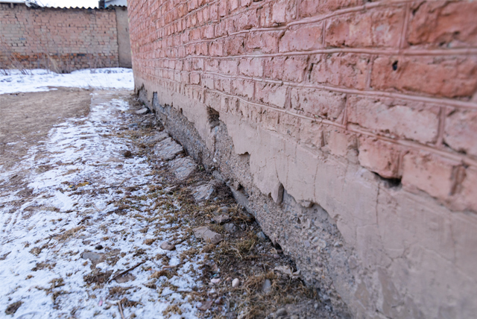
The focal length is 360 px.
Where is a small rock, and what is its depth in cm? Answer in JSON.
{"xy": [207, 235], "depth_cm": 128.4}
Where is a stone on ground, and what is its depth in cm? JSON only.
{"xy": [168, 149], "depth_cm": 216.9}
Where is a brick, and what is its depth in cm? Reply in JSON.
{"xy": [395, 118], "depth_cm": 73.1}
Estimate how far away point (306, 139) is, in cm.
96.7
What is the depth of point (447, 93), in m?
0.65
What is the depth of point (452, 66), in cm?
64.1
